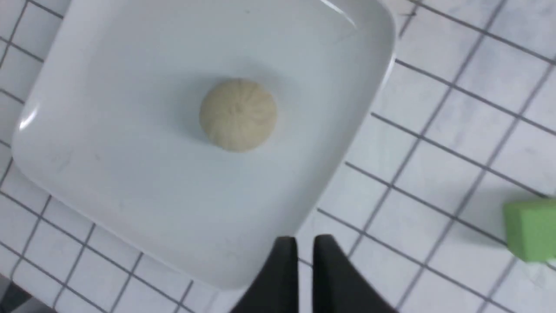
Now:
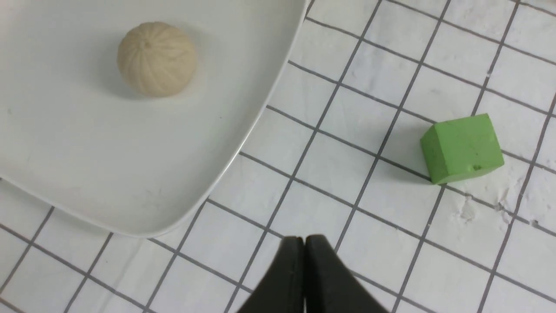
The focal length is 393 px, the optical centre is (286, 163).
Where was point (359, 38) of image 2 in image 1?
[449, 85]
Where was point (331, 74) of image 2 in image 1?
[413, 125]
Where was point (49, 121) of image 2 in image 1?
[133, 166]
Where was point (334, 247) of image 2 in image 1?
[401, 302]
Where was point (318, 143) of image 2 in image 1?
[392, 200]
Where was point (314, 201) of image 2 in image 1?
[384, 258]
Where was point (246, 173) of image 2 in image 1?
[317, 226]
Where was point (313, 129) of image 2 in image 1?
[388, 186]
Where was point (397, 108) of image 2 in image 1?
[482, 168]
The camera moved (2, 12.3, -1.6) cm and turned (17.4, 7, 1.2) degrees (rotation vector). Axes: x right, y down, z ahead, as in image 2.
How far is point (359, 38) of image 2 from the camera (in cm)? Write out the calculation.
In image 1: (449, 85)
Lens distortion: small
Without the rotation = (449, 85) rotated by (-17.4, -7, -1.2) degrees = (393, 204)
Parallax in y = 204 − 38 = 166 px
Pixels from centre = 204 − 163 = 41 px
Depth = (focal length × move down − pixels from centre × move ahead) ÷ parallax = (393 × 12.3 − 41 × (-1.6)) ÷ 166 = (4833.9 − (-65.6)) ÷ 166 = 4899.5 ÷ 166 = 29.5 cm
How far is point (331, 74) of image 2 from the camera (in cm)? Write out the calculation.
In image 1: (413, 125)
Lens distortion: small
Without the rotation = (413, 125) rotated by (-17.4, -7, -1.2) degrees = (363, 243)
Parallax in y = 243 − 74 = 169 px
Pixels from centre = 243 − 163 = 80 px
Depth = (focal length × move down − pixels from centre × move ahead) ÷ parallax = (393 × 12.3 − 80 × (-1.6)) ÷ 169 = (4833.9 − (-128)) ÷ 169 = 4961.9 ÷ 169 = 29.4 cm
